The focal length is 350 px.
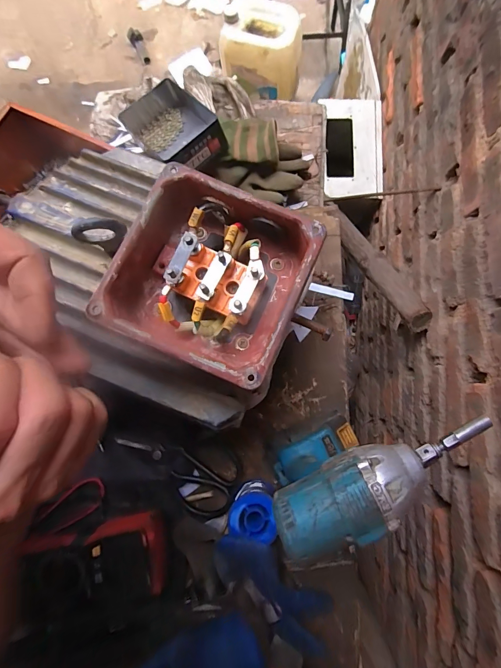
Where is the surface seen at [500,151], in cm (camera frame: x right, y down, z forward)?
(35.0, -25.6, 42.5)

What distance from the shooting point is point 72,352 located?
20.8 centimetres

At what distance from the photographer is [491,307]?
45.2 cm

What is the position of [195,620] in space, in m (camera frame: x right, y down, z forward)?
(-0.058, 0.328, 0.441)

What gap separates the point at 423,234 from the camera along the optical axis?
2.216 feet

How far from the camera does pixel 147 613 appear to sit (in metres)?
0.440

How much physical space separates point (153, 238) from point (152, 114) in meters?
0.394

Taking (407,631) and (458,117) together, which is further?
(407,631)

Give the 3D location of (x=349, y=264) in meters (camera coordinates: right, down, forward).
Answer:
(0.374, -0.264, 1.221)

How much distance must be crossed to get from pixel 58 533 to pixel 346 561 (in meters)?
0.369

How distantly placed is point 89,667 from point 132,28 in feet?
7.898

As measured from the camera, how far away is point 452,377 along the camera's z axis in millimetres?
555

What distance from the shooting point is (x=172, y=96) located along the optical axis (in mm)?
512

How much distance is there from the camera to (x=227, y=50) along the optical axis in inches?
45.80

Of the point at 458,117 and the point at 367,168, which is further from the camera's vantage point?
the point at 367,168

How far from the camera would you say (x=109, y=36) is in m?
1.808

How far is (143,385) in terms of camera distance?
32.9 centimetres

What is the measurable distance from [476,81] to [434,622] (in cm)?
91.8

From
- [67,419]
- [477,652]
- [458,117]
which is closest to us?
[67,419]

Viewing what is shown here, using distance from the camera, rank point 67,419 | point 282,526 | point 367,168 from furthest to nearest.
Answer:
point 367,168 → point 282,526 → point 67,419

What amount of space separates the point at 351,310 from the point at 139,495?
3.151 feet

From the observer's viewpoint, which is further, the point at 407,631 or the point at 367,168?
the point at 367,168

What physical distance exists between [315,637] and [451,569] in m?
0.252
